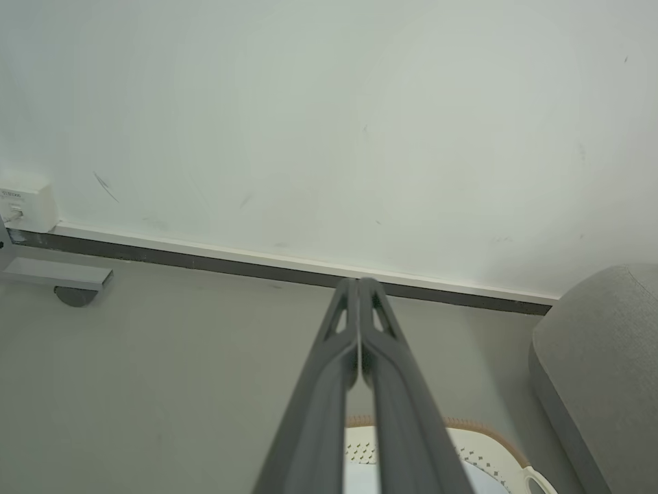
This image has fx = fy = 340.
measured depth of the surface at 47,420: 478 millimeters
camera depth of the surface at 38,117: 598 millimeters
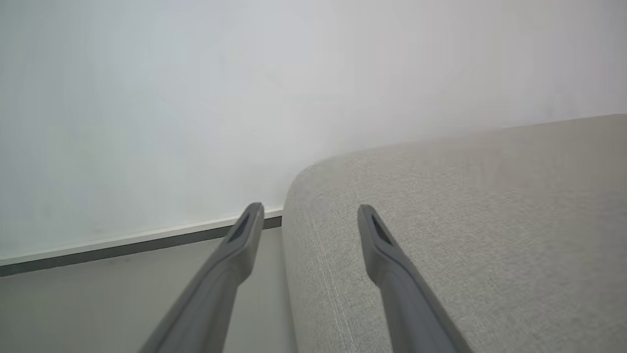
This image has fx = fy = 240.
measured depth of the surface at 57,65: 433 millimeters
camera depth of the surface at 351,71: 561 millimeters
